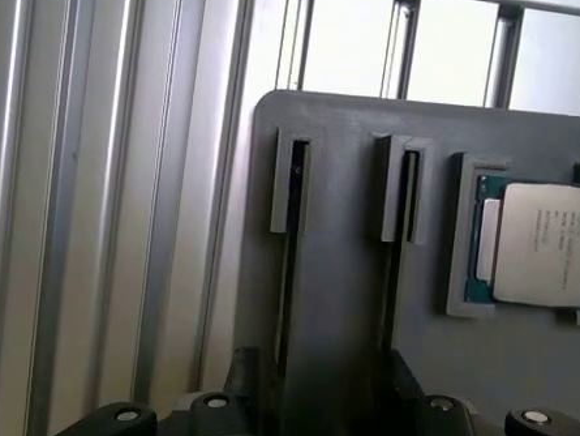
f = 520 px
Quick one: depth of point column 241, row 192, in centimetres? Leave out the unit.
19.3
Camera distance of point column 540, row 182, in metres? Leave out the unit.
0.182
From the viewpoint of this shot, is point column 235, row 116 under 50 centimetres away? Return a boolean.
true
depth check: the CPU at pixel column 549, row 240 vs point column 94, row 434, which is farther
CPU at pixel column 549, row 240
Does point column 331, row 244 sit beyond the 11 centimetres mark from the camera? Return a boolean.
true
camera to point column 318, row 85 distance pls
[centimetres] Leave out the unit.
19.2
